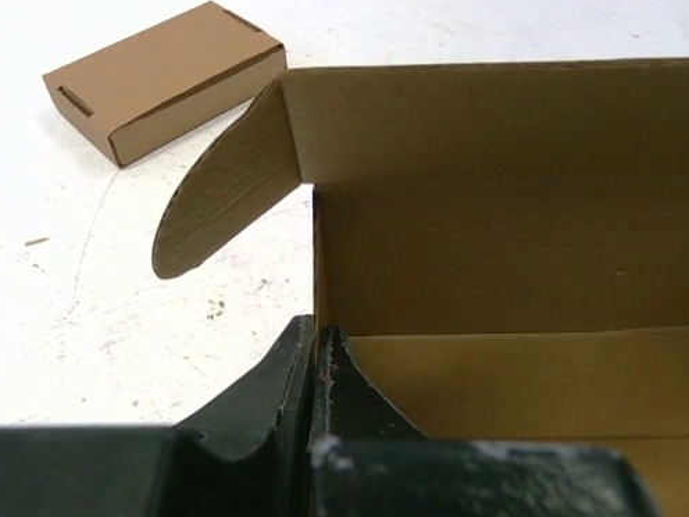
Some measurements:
Input: Looking at this photo, what's the depth of the box near column 142, row 91 in centimeters?
Output: 32 cm
Input: Measure longest side of the box near column 142, row 91. In centimeters, please.
Output: 13 cm
